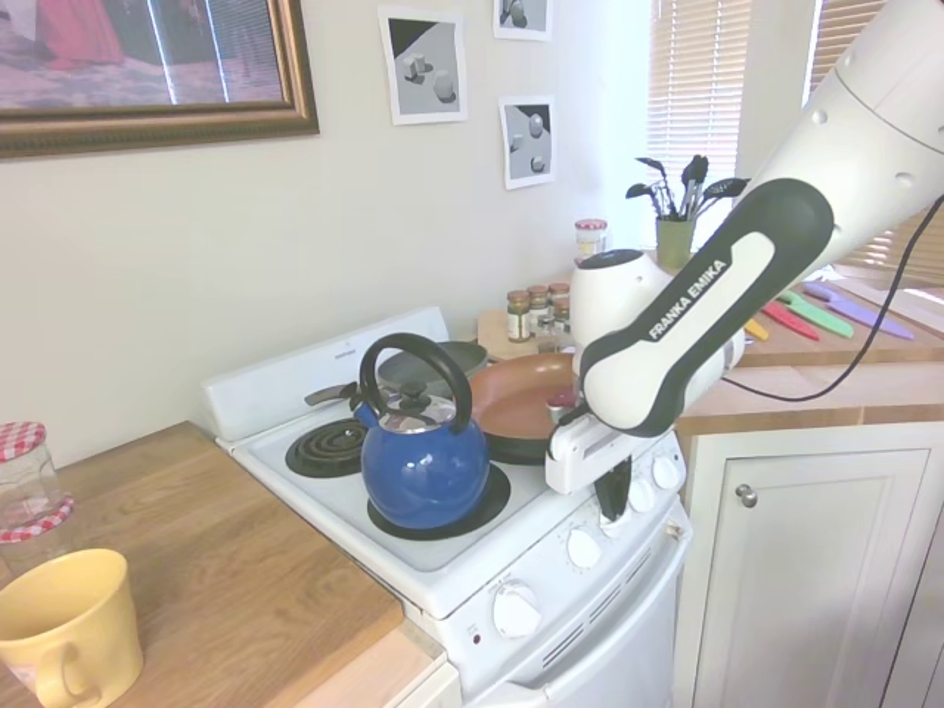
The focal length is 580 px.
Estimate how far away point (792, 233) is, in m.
0.38
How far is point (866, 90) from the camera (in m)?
0.35
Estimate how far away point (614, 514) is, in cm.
73.4
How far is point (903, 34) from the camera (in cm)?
32.8
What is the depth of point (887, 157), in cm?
35.4
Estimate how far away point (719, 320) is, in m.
0.42
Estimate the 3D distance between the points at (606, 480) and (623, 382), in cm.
25.6
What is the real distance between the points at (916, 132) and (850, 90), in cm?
4.6
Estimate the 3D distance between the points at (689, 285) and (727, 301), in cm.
2.9
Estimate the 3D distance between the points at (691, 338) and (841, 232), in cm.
11.9
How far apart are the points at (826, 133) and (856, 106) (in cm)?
2.0
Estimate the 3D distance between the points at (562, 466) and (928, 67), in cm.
44.8
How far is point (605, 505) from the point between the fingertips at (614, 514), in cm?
2.4
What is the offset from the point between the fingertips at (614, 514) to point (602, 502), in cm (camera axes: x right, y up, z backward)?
-1.8, 1.8, 1.1
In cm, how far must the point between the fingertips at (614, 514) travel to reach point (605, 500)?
3.3
